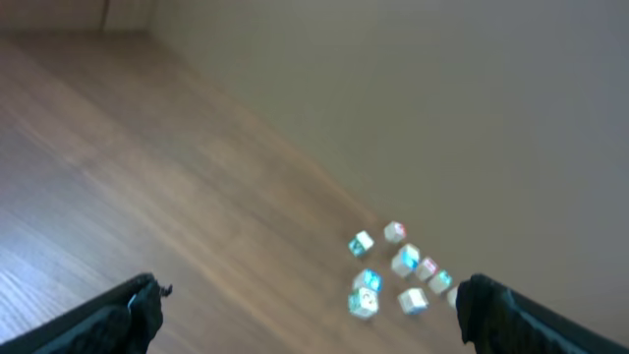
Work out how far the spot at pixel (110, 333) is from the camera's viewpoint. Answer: 7.4 cm.
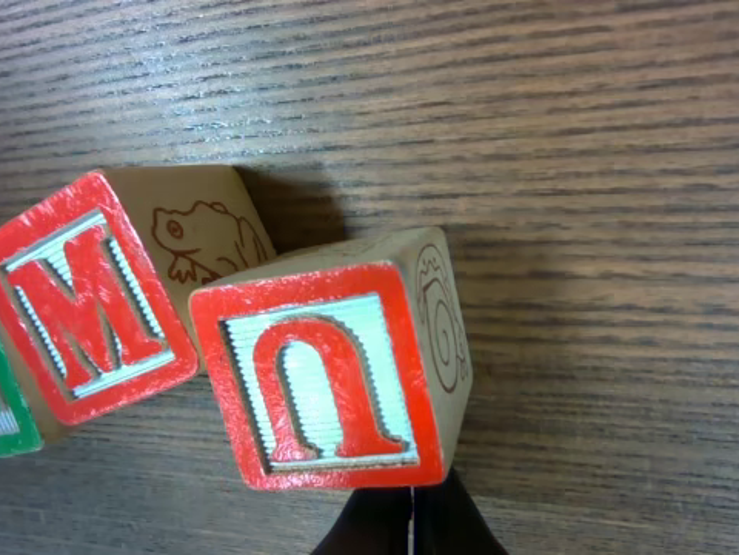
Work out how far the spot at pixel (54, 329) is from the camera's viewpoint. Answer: 7.6 cm.
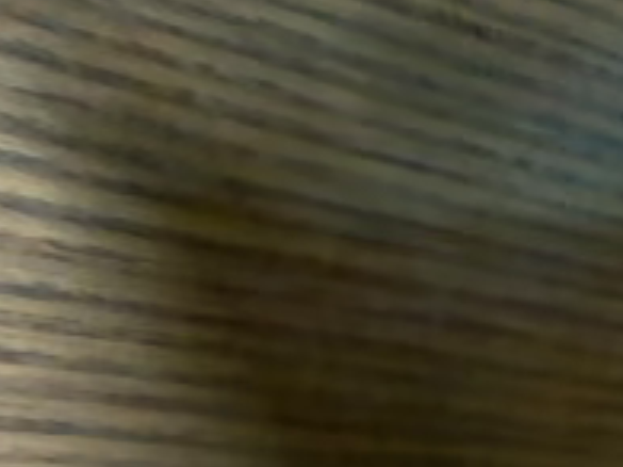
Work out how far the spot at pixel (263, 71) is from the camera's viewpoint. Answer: 7.6 cm.
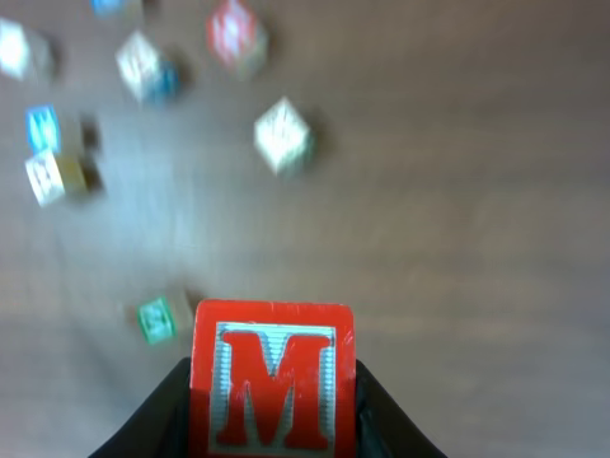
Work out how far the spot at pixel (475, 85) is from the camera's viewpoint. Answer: 29.0 cm.
